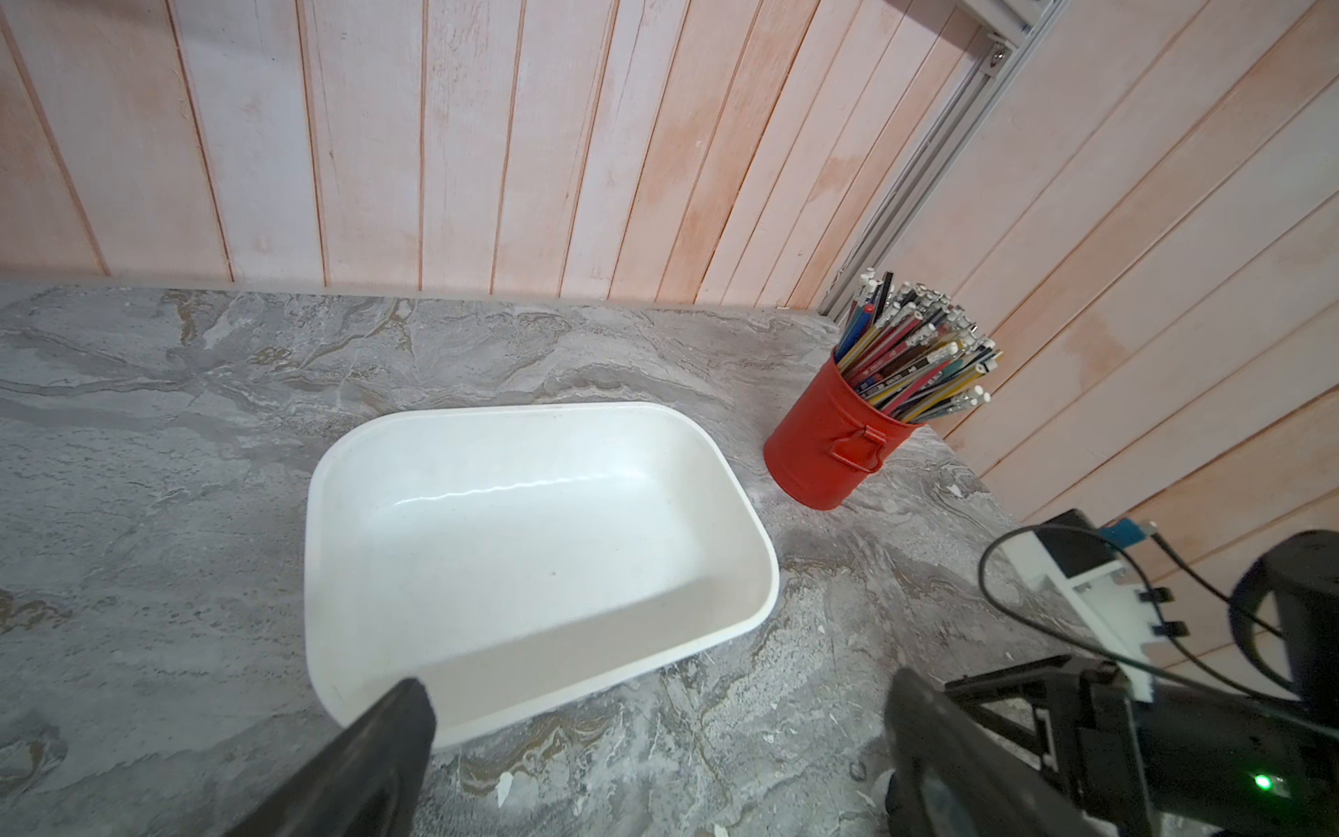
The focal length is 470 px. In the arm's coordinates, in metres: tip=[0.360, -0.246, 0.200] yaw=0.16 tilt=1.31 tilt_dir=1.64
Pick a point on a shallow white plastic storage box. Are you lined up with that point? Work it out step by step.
Shallow white plastic storage box: pixel (537, 550)
Going straight down, the gripper lands: below the image
Gap right in the image: about -0.019 m
Gap up in the image: about 0.137 m
Image right, in the arm's axes = (cos(yaw), sin(yaw)) = (cos(0.16), sin(0.16)) = (0.987, 0.159)
Image up, in the arm's axes = (-sin(yaw), cos(yaw)) = (-0.159, 0.987)
Move = gap right * image right + gap up * image up = -0.019 * (0.987, 0.159) + 0.137 * (-0.159, 0.987) = (-0.041, 0.132) m
Goal = tip + move = (0.360, -0.246) + (-0.041, 0.132) = (0.319, -0.114) m
Distance to move = sqrt((-0.041)^2 + 0.132^2) = 0.138 m
Lined up (within 0.02 m)? 0.138 >= 0.02, so no
